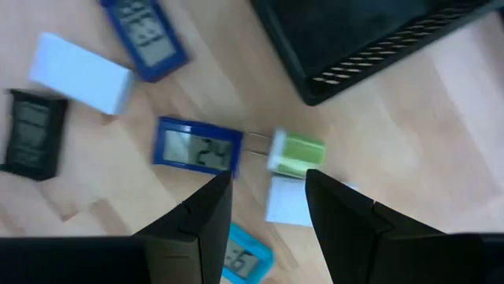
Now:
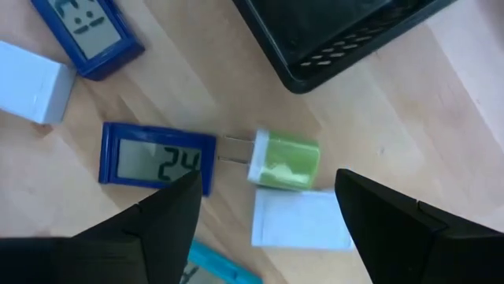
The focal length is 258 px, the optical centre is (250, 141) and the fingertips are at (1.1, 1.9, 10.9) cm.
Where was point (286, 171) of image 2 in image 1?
[297, 163]
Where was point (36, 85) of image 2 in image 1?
[109, 85]
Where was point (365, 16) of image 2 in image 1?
[370, 42]
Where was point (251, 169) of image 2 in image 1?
[270, 160]
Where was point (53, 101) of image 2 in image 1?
[120, 98]
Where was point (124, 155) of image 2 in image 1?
[170, 143]
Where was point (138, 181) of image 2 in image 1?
[179, 164]
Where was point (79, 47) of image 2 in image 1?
[141, 57]
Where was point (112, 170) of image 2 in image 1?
[160, 155]
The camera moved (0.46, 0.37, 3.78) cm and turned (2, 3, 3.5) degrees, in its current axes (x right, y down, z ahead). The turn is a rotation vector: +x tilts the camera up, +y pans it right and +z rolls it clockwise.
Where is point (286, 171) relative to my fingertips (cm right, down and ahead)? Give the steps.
In image 1: (297, 163)
Lens distortion: small
Corrected for the turn = (297, 163) rotated by (-2, -3, -3.5) degrees = (285, 169)
Parallax in y = 169 − 171 = -2 px, too small to triangulate
Estimated depth ≈ 13.9 cm
Right of the camera = (x − centre x) × depth ÷ focal length = (286 − 250) × 13.9 ÷ 258 = 1.9 cm
Down from the camera = (y − centre y) × depth ÷ focal length = (171 − 141) × 13.9 ÷ 258 = 1.6 cm
From the fingertips = (right, down, depth) − fingertips = (1.9, 1.6, 13.9) − (1.1, 1.9, 10.9) = (0.8, -0.3, 3.0) cm
Between the fingers? no
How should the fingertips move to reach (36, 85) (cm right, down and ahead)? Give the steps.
In image 1: (109, 85)
Lens distortion: small
Corrected for the turn = (109, 85) rotated by (-2, -3, -3.5) degrees = (89, 102)
Parallax in x = 89 − 36 = 53 px
Pixels from centre = 89 − 250 = -161 px
Depth = (focal length × move right − pixels from centre × move ahead) ÷ parallax = (258 × 0.46 − (-161) × 3.78) ÷ 53 = (118.68 − (-608.58)) ÷ 53 = 727.26 ÷ 53 = 13.7 cm
Right of the camera ≈ -11.6 cm
Down from the camera ≈ -3.0 cm
From the fingertips = (right, down, depth) − fingertips = (-11.6, -3.0, 13.7) − (1.1, 1.9, 10.9) = (-12.7, -4.9, 2.8) cm
Between the fingers? no
